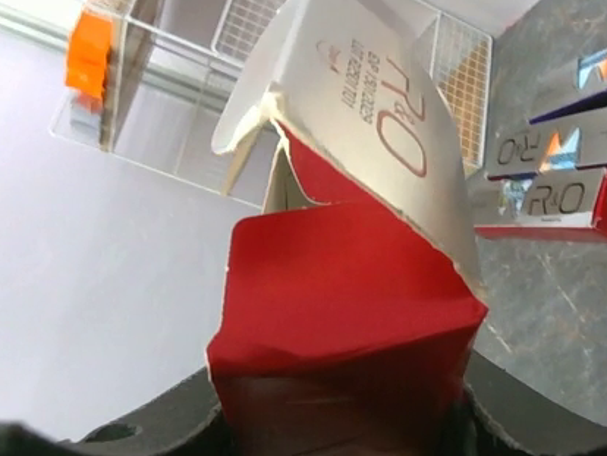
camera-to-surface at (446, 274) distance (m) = 0.08
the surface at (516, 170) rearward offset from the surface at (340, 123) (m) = 0.43
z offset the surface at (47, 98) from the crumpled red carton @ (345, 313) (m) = 0.83
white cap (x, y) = White cap not visible
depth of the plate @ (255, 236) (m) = Plate not visible
